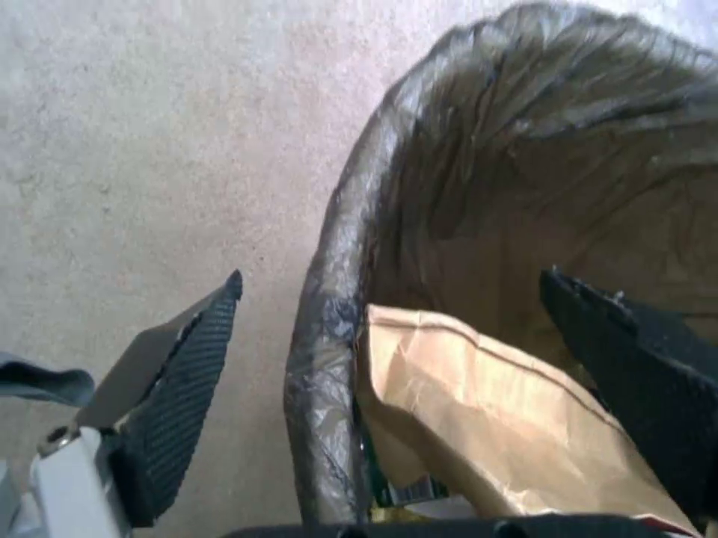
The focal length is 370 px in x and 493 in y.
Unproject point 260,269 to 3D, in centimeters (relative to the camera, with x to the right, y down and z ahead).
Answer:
(-10.0, -0.2, 37.7)

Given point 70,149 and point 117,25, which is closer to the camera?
point 70,149

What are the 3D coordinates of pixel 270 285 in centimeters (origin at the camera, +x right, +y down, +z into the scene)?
(-8.9, 1.1, 37.3)

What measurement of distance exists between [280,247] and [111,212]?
0.172 meters

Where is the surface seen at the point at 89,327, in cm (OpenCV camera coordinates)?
(-25.0, 3.9, 33.6)

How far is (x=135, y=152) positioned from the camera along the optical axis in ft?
1.285

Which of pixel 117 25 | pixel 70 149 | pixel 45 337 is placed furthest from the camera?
pixel 117 25

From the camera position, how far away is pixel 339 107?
454 mm

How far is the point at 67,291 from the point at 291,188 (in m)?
0.227

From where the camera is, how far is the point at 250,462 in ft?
1.117

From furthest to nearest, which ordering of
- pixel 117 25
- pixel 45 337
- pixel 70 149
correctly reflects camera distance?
pixel 117 25
pixel 70 149
pixel 45 337

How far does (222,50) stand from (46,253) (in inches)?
10.11

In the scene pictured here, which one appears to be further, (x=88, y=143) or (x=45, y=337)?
(x=88, y=143)

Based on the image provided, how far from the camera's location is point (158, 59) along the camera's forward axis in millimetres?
432

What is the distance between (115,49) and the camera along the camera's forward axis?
1.397ft

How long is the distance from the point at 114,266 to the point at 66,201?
7.6 cm

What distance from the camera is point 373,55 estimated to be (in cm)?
48.9

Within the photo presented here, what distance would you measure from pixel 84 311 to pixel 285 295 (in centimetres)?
18.7

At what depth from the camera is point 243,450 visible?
34.0cm

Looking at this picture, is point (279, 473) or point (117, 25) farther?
point (117, 25)

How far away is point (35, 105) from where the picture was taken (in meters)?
0.388

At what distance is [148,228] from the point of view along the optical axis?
370 mm

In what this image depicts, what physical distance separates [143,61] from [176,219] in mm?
167
